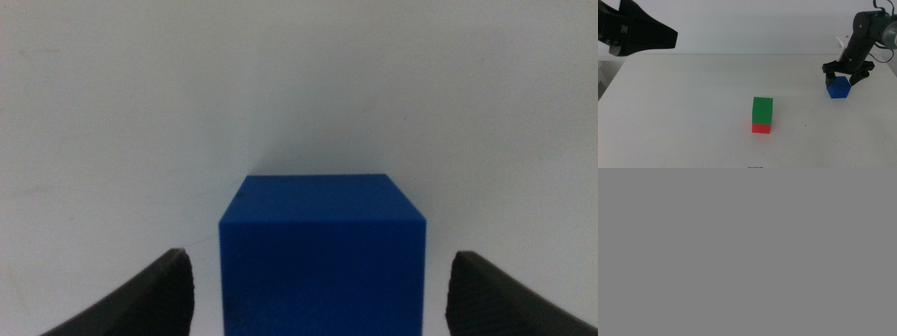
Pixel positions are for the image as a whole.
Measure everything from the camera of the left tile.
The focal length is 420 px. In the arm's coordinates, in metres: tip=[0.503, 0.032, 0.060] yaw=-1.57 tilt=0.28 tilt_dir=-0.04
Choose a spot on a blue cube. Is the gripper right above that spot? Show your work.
Blue cube: at (322, 261)
Going straight down, the gripper lands at: (318, 283)
Gap right in the picture ≈ 0.001 m
Gap up in the picture ≈ 0.010 m
Picture right, in the arm's axes = (cos(yaw), sin(yaw)) = (cos(-1.57), sin(-1.57)) = (0.001, -1.000)
Picture up, in the arm's axes = (-sin(yaw), cos(yaw)) = (1.000, 0.001)
Move = gap right × picture right + gap up × picture up = 0.001 × (0.001, -1.000) + 0.010 × (1.000, 0.001) = (0.010, -0.001) m
Target = tip + move = (0.503, 0.032) + (0.010, -0.001) = (0.513, 0.031) m
Length of the move = √(0.010² + (-0.001)²) = 0.010 m
Lined up (within 0.02 m)? 0.010 < 0.02, so yes
